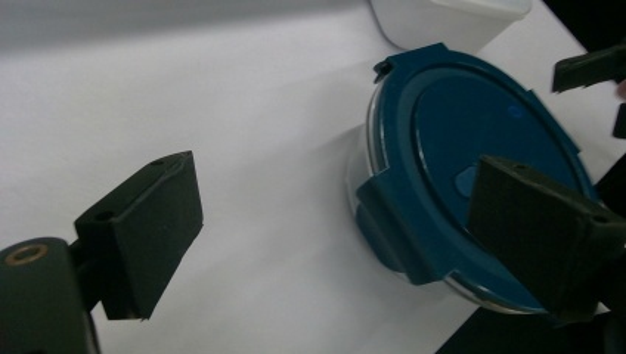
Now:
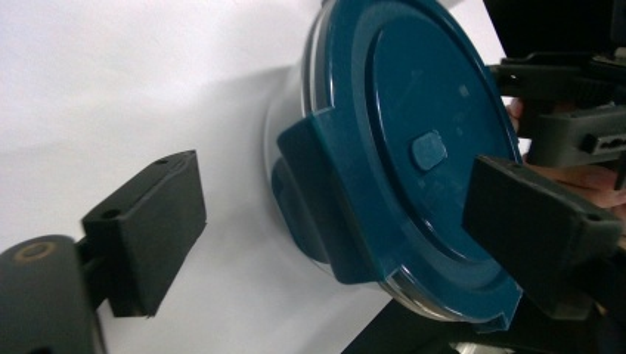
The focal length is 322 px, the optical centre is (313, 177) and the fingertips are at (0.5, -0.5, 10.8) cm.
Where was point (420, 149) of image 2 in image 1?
[462, 182]
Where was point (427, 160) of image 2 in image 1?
[469, 188]
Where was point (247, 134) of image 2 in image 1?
[334, 185]
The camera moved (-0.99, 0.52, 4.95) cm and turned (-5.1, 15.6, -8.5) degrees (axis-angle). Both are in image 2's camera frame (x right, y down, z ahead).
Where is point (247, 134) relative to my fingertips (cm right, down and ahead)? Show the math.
Same point in image 1: (334, 185)
Lens distortion: small
With the camera's turn undone = (334, 185) rotated by (5.1, -15.6, 8.5) degrees = (246, 153)
Shift in y = 153 - 134 = 19 px
Pixels from centre = 153 - 177 = -24 px
Depth = (focal length · move down - pixels from centre · move ahead) / shift = (322 · 0.52 - (-24) · 4.95) / 19 = (167.44 - (-118.8)) / 19 = 286.24 / 19 = 15.1 cm
Right of the camera = (x - centre x) · depth / focal length = (247 - 313) · 15.1 / 322 = -3.1 cm
Down from the camera = (y - centre y) · depth / focal length = (134 - 177) · 15.1 / 322 = -2.0 cm
Offset = (right, down, depth) - fingertips = (-3.1, -2.0, 15.1) - (0.5, -0.5, 10.8) = (-3.6, -1.5, 4.3) cm
Between the fingers? no
